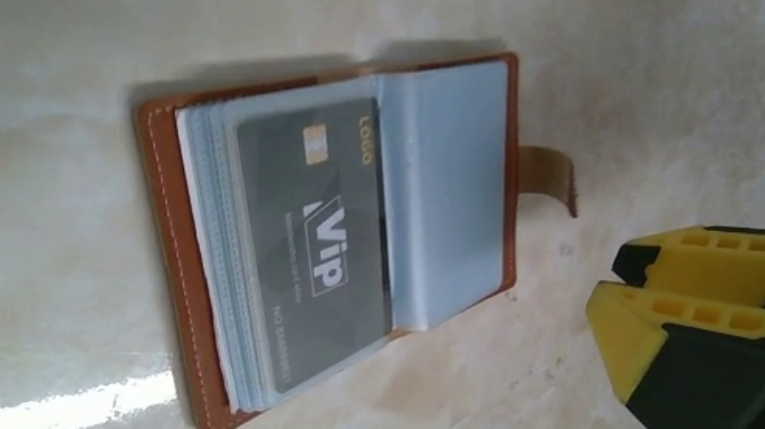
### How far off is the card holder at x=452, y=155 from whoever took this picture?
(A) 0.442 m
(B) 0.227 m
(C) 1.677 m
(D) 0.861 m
B

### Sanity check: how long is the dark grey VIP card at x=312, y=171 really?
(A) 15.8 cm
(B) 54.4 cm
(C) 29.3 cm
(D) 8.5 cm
D

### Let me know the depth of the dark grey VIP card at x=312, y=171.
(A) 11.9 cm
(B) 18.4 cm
B

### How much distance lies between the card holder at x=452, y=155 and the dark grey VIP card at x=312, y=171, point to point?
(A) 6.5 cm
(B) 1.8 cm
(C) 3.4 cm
A

